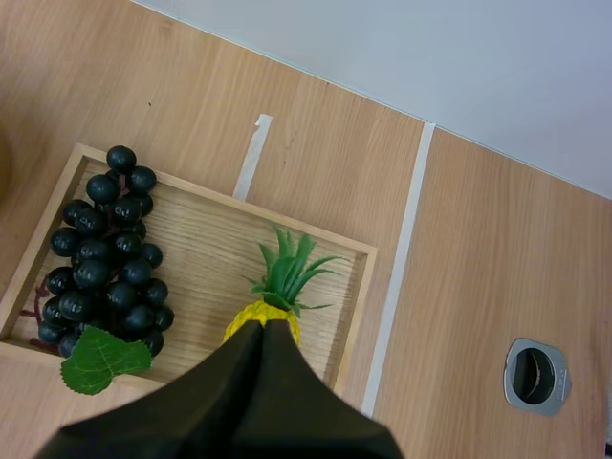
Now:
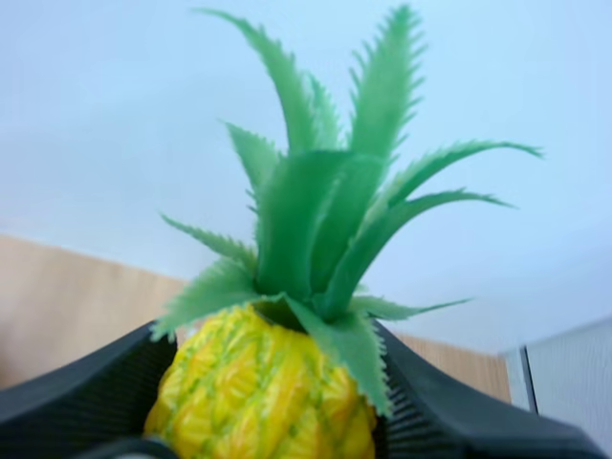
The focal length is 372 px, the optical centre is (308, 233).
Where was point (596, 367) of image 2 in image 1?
out of view
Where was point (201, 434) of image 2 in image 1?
moved
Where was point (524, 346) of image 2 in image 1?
out of view
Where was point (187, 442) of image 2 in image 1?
moved
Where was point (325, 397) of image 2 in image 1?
moved
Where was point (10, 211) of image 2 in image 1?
out of view
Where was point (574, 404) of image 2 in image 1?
out of view
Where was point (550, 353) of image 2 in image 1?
out of view
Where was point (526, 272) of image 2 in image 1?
out of view
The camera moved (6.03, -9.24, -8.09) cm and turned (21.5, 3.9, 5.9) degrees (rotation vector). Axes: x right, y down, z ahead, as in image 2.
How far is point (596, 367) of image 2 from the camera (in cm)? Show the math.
Match in image 1: out of view, so can't triangulate
Depth ≈ 41.6 cm
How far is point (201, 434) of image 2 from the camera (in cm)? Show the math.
Match in image 1: it moved, so can't triangulate
Depth ≈ 7.7 cm
